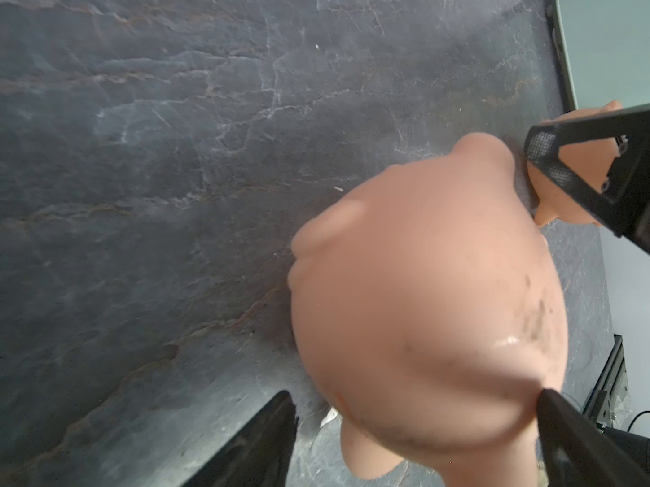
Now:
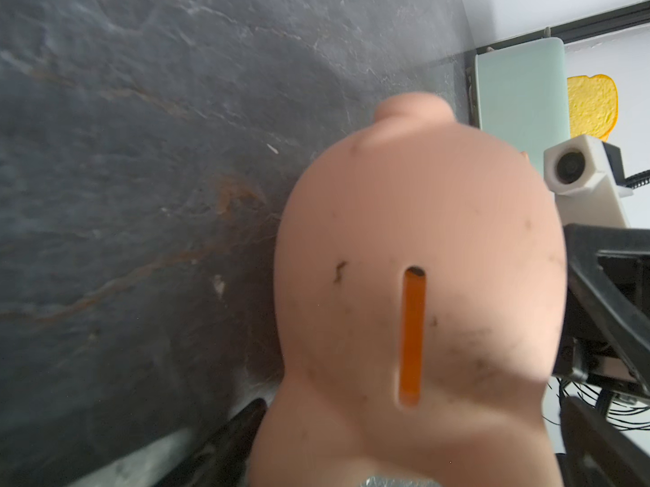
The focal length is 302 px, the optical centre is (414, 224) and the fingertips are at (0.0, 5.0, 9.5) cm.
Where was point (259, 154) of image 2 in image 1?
[329, 196]
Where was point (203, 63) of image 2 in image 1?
[282, 148]
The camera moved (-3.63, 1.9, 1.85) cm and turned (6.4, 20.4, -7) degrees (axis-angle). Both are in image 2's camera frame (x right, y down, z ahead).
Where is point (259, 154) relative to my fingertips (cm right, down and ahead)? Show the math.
Match in image 1: (329, 196)
Lens distortion: small
Corrected for the turn = (329, 196) rotated by (-6.4, -20.4, 7) degrees = (198, 209)
Shift in x = 198 - 259 = -61 px
Pixels from centre = 198 - 414 = -216 px
Depth = (focal length × move right - pixels from centre × move ahead) / shift = (302 × (-3.63) - (-216) × 1.85) / (-61) = (-1096.26 - (-399.6)) / (-61) = -696.66 / (-61) = 11.4 cm
Right of the camera ≈ -5.8 cm
Down from the camera ≈ -2.5 cm
From the fingertips = (right, down, depth) - fingertips = (-5.8, -2.5, 11.4) - (0.0, 5.0, 9.5) = (-5.8, -7.5, 1.9) cm
If I closed now, would that point be between the fingertips? no
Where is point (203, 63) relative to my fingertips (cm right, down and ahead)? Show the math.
Match in image 1: (282, 148)
Lens distortion: small
Corrected for the turn = (282, 148) rotated by (-6.4, -20.4, 7) degrees = (142, 142)
Shift in y = 142 - 63 = 79 px
Pixels from centre = 142 - 224 = -82 px
Depth = (focal length × move down - pixels from centre × move ahead) / shift = (302 × 1.9 - (-82) × 1.85) / 79 = (573.8 - (-151.7)) / 79 = 725.5 / 79 = 9.2 cm
Right of the camera ≈ -6.4 cm
Down from the camera ≈ -4.6 cm
From the fingertips = (right, down, depth) - fingertips = (-6.4, -4.6, 9.2) - (0.0, 5.0, 9.5) = (-6.4, -9.6, -0.3) cm
If I closed now, would that point be between the fingertips? no
